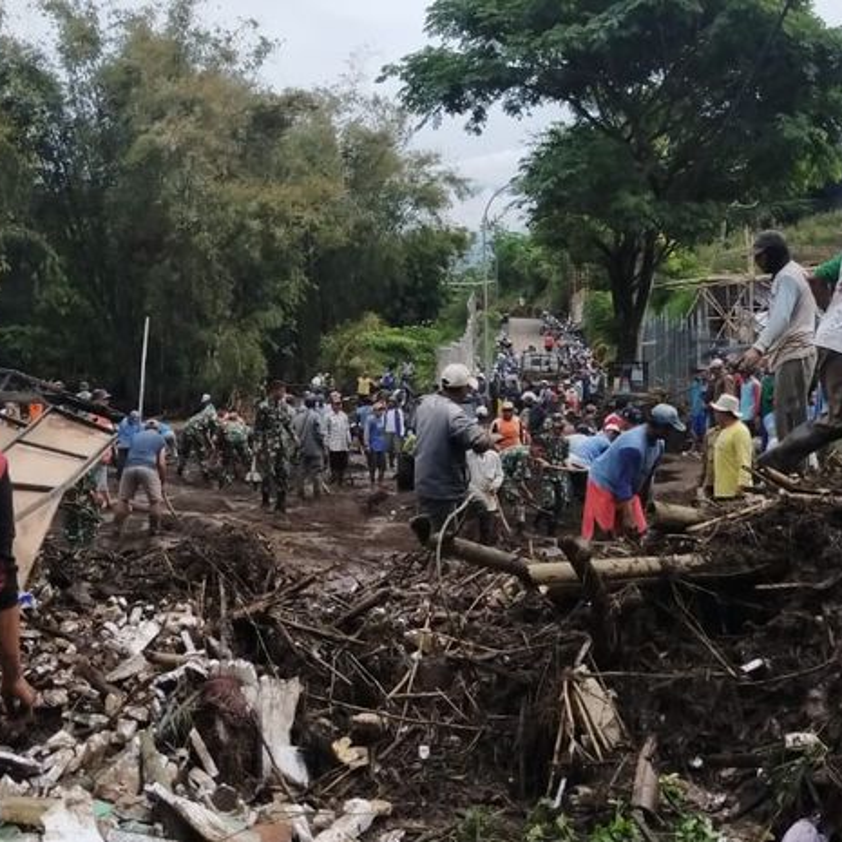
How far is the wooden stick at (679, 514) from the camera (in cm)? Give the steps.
Edges: (653, 510), (708, 518)
Physical size ≈ 27.5 cm
Size in the image = √((708 − 653)² + (518 − 510)²) = 56 px
Focal length ≈ 1240 px
Distance from the camera = focal length × physical size / size in the image = 1240 × 27.5 / 56 = 608.9 cm
